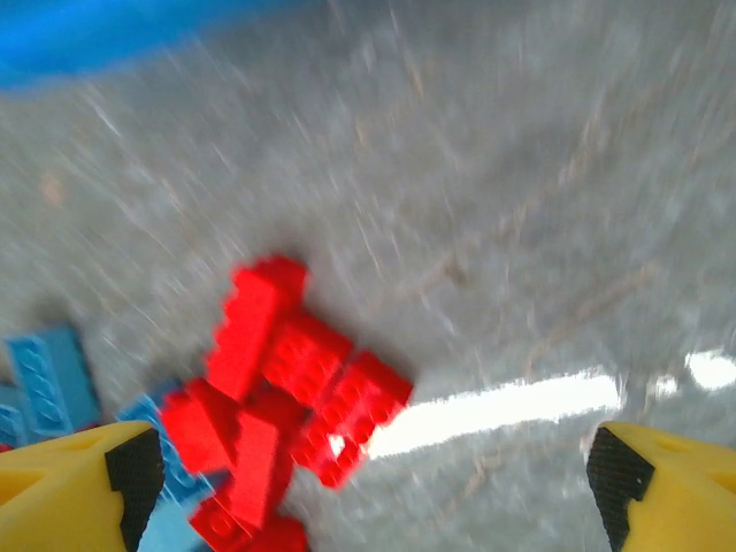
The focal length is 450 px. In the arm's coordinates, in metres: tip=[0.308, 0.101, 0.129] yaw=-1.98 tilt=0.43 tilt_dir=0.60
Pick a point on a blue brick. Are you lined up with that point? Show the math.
Blue brick: at (47, 361)
Where the gripper would land: (466, 298)
Offset right in the picture ≈ -0.239 m
Offset up in the picture ≈ -0.057 m
Picture right, in the arm's axes = (cos(yaw), sin(yaw)) = (cos(-1.98), sin(-1.98)) = (-0.398, -0.917)
Picture up, in the arm's axes = (-sin(yaw), cos(yaw)) = (0.917, -0.398)
Move = offset right × picture right + offset up × picture up = -0.239 × (-0.398, -0.917) + (-0.057) × (0.917, -0.398) = (0.043, 0.242) m
Goal = tip + move = (0.308, 0.101) + (0.043, 0.242) = (0.351, 0.343) m
Length of the move = √(0.043² + 0.242²) = 0.246 m
Lined up (within 0.02 m)? 0.246 ≥ 0.02, so no
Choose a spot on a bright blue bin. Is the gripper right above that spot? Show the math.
Bright blue bin: at (50, 37)
Where the gripper would land: (466, 298)
Offset right in the picture ≈ -0.149 m
Offset up in the picture ≈ 0.103 m
Picture right, in the arm's axes = (cos(yaw), sin(yaw)) = (cos(-1.98), sin(-1.98)) = (-0.398, -0.917)
Picture up, in the arm's axes = (-sin(yaw), cos(yaw)) = (0.917, -0.398)
Move = offset right × picture right + offset up × picture up = -0.149 × (-0.398, -0.917) + 0.103 × (0.917, -0.398) = (0.154, 0.096) m
Goal = tip + move = (0.308, 0.101) + (0.154, 0.096) = (0.462, 0.197) m
Length of the move = √(0.154² + 0.096²) = 0.181 m
Lined up (within 0.02 m)? 0.181 ≥ 0.02, so no
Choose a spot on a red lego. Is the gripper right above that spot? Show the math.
Red lego: at (269, 288)
Where the gripper would land: (466, 298)
Offset right in the picture ≈ -0.078 m
Offset up in the picture ≈ 0.006 m
Picture right, in the arm's axes = (cos(yaw), sin(yaw)) = (cos(-1.98), sin(-1.98)) = (-0.398, -0.917)
Picture up, in the arm's axes = (-sin(yaw), cos(yaw)) = (0.917, -0.398)
Move = offset right × picture right + offset up × picture up = -0.078 × (-0.398, -0.917) + 0.006 × (0.917, -0.398) = (0.037, 0.069) m
Goal = tip + move = (0.308, 0.101) + (0.037, 0.069) = (0.345, 0.170) m
Length of the move = √(0.037² + 0.069²) = 0.078 m
Lined up (within 0.02 m)? 0.078 ≥ 0.02, so no
